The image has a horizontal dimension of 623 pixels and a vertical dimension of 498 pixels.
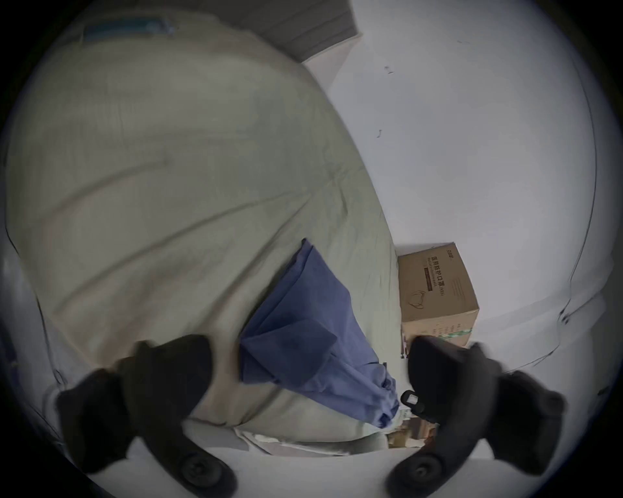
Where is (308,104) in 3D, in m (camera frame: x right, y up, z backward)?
(-0.011, 0.415, -0.420)

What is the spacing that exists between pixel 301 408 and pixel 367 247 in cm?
44.3

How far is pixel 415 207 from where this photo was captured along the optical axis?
3.568 feet

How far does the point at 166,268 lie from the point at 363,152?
1.12 m

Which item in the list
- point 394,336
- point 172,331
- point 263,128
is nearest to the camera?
point 172,331

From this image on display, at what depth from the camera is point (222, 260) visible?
127 mm

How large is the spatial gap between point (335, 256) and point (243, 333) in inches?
8.17

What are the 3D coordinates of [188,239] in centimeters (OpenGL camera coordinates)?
(-8.3, 0.7, -10.7)

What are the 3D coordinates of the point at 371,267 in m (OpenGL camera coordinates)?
(0.166, -0.049, -0.500)

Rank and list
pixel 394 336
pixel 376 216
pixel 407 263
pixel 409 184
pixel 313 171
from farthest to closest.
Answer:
1. pixel 407 263
2. pixel 409 184
3. pixel 376 216
4. pixel 394 336
5. pixel 313 171

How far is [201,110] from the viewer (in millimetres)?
127

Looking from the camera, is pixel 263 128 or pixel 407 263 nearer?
pixel 263 128

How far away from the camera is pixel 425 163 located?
888 millimetres

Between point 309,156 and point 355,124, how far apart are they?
0.81 meters

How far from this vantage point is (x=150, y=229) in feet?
0.28

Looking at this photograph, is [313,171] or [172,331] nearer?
[172,331]

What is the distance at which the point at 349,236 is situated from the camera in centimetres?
39.7

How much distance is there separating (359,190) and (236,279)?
23.08 inches

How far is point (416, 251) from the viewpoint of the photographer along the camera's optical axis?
1296mm

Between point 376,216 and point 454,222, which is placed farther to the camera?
point 454,222

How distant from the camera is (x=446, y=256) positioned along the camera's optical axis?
1108 mm

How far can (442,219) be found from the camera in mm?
1066

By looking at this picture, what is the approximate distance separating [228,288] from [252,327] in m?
0.04
